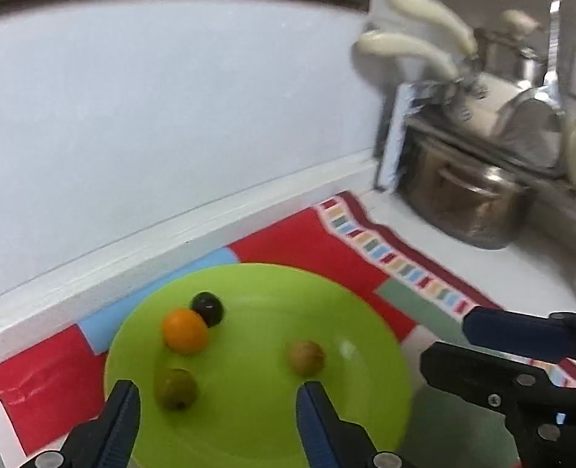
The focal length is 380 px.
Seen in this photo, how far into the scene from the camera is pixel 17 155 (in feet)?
0.632

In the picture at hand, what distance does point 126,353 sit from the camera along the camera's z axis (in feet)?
0.801

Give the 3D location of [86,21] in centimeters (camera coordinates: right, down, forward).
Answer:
(-11.7, -14.1, 18.9)

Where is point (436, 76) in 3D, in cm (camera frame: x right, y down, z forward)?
(27.4, -28.5, 60.5)

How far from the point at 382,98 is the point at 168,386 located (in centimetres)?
45.5

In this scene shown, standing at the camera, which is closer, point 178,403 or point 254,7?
point 178,403

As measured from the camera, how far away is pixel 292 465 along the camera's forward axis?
0.676 feet

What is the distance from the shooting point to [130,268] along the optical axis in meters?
0.290

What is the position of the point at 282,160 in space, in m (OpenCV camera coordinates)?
(-0.005, -0.078, 0.401)

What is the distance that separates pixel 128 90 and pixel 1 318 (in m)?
0.193

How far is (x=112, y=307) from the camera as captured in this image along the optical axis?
0.920 ft

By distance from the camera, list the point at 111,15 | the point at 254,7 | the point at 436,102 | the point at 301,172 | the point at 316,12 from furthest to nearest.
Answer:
the point at 436,102, the point at 301,172, the point at 316,12, the point at 254,7, the point at 111,15

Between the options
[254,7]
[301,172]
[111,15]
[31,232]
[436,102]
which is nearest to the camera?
[111,15]

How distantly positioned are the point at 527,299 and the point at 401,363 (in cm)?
24.9

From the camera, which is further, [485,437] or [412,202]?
[412,202]

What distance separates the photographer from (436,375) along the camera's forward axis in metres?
0.135

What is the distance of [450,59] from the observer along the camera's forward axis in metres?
0.400

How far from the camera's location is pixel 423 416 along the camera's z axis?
10.07 inches

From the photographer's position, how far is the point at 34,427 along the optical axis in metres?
0.194

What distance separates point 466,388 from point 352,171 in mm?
405

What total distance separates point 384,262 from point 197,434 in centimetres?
27.3

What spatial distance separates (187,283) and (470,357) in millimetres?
245

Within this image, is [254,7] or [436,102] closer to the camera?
[254,7]
